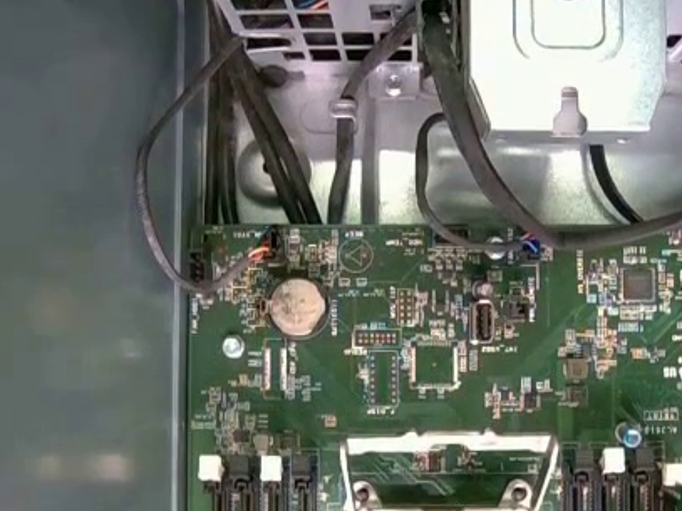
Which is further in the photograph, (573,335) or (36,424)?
(573,335)

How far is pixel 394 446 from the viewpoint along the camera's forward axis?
9.07 inches

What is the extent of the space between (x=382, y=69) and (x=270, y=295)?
0.317 feet

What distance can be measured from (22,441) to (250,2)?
0.466ft

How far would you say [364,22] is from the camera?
0.225 meters

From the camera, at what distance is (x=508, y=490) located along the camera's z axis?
0.225m

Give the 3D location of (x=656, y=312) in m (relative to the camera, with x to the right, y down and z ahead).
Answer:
(0.114, 0.020, 0.228)

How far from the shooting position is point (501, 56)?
161mm

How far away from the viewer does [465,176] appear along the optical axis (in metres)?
0.255

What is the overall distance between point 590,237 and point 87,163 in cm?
15.8

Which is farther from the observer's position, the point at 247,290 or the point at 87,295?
the point at 247,290

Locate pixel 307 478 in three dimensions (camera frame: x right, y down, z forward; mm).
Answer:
(-11, 74, 218)

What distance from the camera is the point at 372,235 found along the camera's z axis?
242 mm

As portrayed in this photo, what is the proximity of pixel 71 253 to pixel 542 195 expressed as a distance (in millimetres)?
166

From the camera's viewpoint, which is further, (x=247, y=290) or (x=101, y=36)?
(x=247, y=290)

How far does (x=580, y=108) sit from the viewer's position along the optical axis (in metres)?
0.157

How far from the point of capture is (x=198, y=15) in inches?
10.02
